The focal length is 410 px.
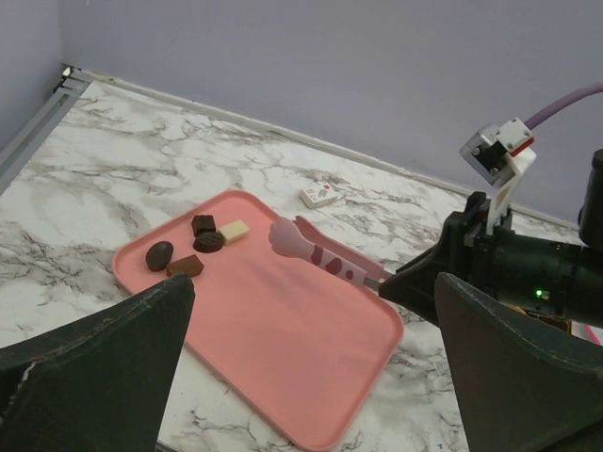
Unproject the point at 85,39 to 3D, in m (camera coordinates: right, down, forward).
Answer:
(-0.335, -0.291, 0.660)

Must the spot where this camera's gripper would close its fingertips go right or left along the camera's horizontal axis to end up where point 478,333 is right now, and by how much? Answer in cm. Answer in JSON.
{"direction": "right", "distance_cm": 4.2}

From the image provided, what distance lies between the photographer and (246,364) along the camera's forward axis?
424mm

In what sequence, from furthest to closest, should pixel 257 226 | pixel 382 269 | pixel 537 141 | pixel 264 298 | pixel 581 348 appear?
pixel 537 141 > pixel 257 226 > pixel 264 298 > pixel 382 269 > pixel 581 348

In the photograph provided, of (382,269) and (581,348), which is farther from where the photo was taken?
(382,269)

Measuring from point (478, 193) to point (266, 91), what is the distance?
18.90 inches

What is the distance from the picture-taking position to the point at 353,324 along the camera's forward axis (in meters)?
0.504

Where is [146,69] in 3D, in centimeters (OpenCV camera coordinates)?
(-25.4, -25.9, 69.3)

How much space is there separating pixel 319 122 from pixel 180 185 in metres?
0.303

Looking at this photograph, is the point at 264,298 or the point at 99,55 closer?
the point at 264,298

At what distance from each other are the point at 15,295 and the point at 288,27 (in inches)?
19.97

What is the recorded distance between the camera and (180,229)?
1.697 feet

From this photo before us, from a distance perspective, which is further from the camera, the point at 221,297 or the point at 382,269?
the point at 221,297

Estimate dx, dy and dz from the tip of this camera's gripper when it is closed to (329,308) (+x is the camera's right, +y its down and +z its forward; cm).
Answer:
(3.1, 8.2, 35.9)

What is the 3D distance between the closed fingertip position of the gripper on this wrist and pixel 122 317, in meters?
0.067

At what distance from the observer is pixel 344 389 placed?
441 mm

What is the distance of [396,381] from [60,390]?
1.472 ft

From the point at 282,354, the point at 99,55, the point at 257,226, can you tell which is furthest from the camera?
the point at 99,55

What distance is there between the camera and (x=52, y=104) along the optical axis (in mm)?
619

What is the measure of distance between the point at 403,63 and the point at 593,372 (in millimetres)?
692

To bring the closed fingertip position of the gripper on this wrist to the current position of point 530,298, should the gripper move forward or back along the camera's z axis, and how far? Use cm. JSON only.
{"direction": "forward", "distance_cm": 13.8}

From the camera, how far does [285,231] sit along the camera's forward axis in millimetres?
435

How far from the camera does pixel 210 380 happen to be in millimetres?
404

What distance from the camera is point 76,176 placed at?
522 mm

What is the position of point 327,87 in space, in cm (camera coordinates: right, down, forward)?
(4.6, -24.0, 70.7)

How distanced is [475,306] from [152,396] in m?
0.093

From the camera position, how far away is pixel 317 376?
17.37 inches
